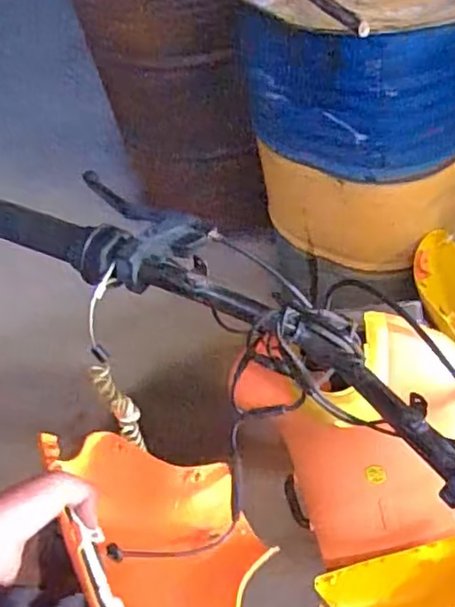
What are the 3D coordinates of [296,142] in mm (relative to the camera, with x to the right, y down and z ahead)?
(160, -342, 1306)

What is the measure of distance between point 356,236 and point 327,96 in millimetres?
350

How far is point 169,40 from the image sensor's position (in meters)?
1.614

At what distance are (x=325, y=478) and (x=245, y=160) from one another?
0.913 metres

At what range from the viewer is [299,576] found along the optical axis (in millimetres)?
1278

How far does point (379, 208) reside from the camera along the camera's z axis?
1.306 metres

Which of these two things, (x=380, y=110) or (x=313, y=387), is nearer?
(x=313, y=387)

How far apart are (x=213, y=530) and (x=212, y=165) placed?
1.282 meters

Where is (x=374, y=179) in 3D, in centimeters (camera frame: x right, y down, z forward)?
(31.5, -25.8, 123.6)

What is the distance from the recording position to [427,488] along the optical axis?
93.8 centimetres

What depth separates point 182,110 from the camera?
5.554 feet

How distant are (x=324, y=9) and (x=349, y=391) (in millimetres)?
724

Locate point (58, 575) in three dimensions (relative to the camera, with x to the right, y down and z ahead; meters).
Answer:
(-0.124, 0.211, 0.483)

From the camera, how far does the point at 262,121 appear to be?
1406mm

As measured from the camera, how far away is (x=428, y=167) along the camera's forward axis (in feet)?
3.957

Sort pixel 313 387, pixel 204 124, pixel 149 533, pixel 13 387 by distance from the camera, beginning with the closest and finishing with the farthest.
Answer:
1. pixel 313 387
2. pixel 149 533
3. pixel 204 124
4. pixel 13 387

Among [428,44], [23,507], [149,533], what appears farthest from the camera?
[428,44]

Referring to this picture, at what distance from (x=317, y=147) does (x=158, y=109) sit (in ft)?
2.284

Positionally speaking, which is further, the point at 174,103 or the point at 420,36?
the point at 174,103

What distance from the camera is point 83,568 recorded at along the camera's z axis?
0.468 meters

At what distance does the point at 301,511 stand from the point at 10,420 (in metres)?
1.606

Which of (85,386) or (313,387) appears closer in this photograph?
(313,387)

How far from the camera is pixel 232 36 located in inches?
52.98
